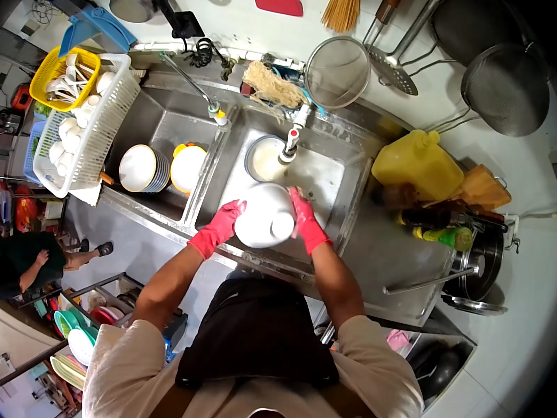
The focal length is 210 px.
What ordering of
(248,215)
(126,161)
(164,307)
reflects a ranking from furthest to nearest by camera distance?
(126,161)
(248,215)
(164,307)

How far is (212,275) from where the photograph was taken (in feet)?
4.608

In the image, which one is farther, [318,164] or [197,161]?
[318,164]

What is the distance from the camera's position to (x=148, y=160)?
2.359ft

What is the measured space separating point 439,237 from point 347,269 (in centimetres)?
32.6

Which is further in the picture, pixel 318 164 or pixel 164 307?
pixel 318 164

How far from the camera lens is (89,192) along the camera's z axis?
0.662 m

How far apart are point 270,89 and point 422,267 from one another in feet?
2.673

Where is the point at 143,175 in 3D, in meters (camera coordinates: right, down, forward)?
(-0.541, -0.139, 0.729)

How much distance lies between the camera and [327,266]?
1.624 feet

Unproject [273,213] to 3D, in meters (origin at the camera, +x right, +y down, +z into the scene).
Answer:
(-0.014, 0.011, 0.552)

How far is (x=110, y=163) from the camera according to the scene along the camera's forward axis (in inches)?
26.97

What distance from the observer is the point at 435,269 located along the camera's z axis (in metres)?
0.672

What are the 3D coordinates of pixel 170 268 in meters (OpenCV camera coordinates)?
(-0.231, 0.130, 0.410)

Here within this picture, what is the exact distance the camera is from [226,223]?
53.0 centimetres

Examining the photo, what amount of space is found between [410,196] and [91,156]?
1.029 meters

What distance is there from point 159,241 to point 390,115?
1.642 metres

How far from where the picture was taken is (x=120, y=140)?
2.292 feet

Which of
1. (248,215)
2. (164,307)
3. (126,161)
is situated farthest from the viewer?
(126,161)

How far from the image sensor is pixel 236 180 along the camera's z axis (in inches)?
34.92

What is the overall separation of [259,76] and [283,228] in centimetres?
39.6

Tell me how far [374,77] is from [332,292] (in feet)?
1.769

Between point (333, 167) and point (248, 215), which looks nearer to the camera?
point (248, 215)
